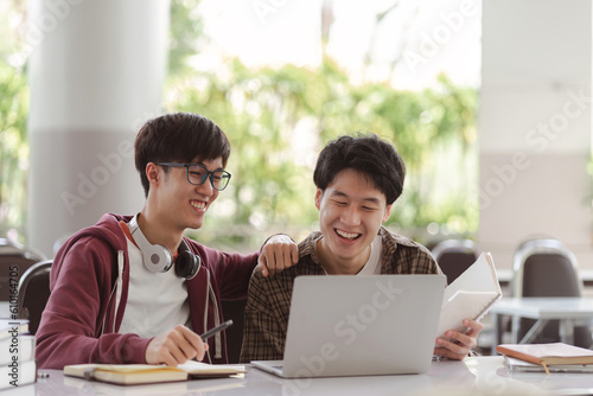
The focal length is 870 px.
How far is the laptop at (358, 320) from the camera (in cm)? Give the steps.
Edge pixels: (287, 326), (438, 324)
Physical size ≈ 30.2 cm
Size in the image = √((438 − 287)² + (326 − 324)²) = 151 px
Depth = focal length × physical size / size in the image = 870 × 30.2 / 151 = 174.0 cm
